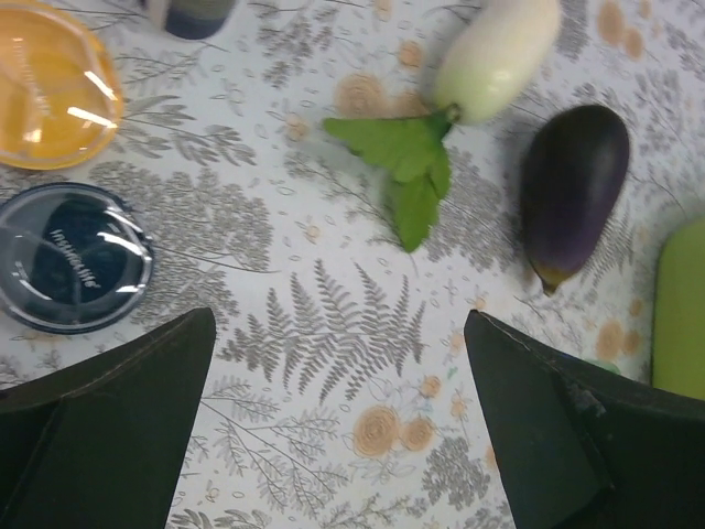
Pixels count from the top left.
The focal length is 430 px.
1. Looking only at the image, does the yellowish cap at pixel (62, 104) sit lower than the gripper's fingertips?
No.
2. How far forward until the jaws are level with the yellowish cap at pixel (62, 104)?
Around 11.1cm forward.
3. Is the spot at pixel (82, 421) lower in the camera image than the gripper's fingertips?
Yes.
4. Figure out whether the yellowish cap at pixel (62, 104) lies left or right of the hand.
That's left.
